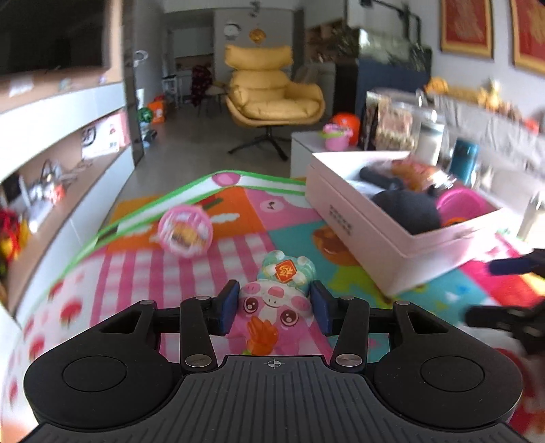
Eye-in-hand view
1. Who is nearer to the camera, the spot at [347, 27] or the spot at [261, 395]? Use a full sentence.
In the depth comparison of the spot at [347, 27] and the spot at [261, 395], the closer one is the spot at [261, 395].
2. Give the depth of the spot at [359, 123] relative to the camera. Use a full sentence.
The picture puts the spot at [359, 123] at a depth of 38.5 inches.
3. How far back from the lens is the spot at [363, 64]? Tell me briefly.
The spot at [363, 64] is at a depth of 70.4 inches.
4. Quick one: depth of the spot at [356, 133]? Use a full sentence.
The spot at [356, 133] has a depth from the camera of 38.7 inches.
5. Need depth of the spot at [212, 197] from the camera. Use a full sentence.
The distance between the lens and the spot at [212, 197] is 14.2 inches.
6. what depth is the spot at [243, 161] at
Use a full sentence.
The distance between the lens and the spot at [243, 161] is 76.9 inches.
